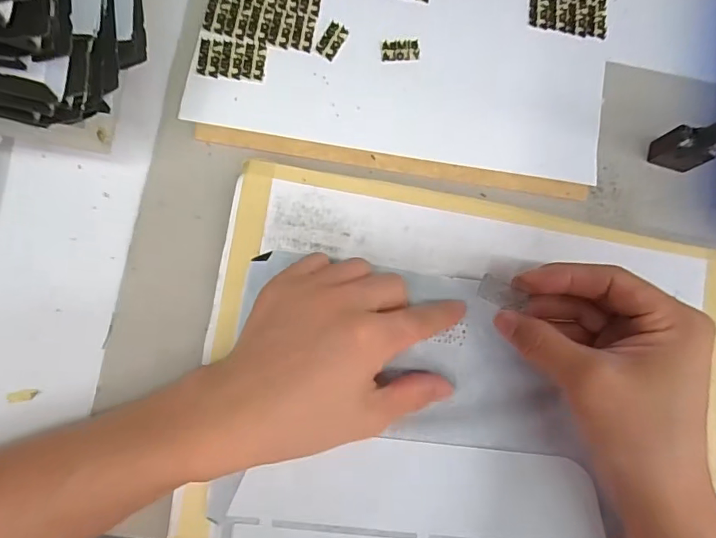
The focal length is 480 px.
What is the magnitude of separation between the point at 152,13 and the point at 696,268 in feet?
1.319

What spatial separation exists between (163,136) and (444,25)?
0.210 m

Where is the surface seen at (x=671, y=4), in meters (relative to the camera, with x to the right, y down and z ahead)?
(0.226, -0.191, 0.354)

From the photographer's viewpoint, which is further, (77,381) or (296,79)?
(296,79)

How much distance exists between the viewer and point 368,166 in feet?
1.066

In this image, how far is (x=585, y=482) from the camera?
28.9 centimetres

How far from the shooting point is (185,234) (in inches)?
12.00

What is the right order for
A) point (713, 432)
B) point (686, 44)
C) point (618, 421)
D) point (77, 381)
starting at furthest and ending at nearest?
point (686, 44), point (713, 432), point (77, 381), point (618, 421)

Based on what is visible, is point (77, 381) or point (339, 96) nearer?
point (77, 381)

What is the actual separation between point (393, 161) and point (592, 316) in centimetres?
16.0

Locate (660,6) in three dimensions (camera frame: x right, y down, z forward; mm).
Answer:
(219, -190, 355)

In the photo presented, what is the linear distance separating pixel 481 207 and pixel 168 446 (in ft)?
0.777

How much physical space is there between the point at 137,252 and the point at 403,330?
175 millimetres

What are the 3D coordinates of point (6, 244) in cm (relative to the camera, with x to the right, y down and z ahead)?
(-21.9, -1.5, 29.4)

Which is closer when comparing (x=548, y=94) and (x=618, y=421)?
(x=618, y=421)

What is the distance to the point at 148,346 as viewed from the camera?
0.295 m

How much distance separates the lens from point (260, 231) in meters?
0.301

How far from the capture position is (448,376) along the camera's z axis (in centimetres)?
29.6

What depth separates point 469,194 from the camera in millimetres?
331

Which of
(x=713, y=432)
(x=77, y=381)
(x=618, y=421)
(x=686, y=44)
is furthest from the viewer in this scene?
(x=686, y=44)

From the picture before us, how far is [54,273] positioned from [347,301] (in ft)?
0.634

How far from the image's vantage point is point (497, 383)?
0.973 ft

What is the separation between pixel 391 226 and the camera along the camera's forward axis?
31.1 cm
